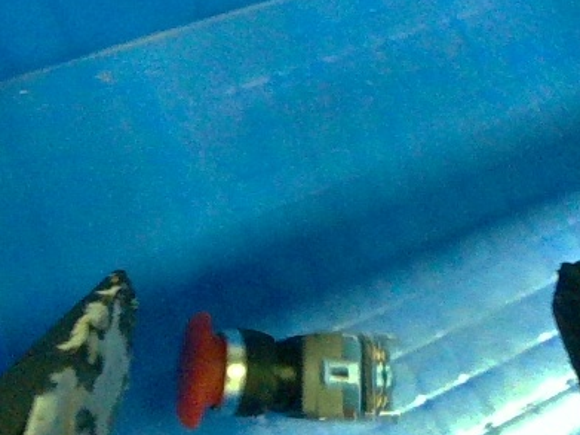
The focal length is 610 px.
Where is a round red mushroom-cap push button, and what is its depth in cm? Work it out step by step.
Location: (202, 365)
Edges: (197, 426), (207, 313)
Apparent size = √((207 - 197)² + (426 - 313)²) = 113 px
Physical size ≈ 3.9 cm
Distance from the camera = focal length · physical size / apparent size = 610 · 3.9 / 113 = 21.1 cm
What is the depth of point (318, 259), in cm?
27.4
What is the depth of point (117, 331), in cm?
8.7
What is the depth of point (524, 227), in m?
0.293
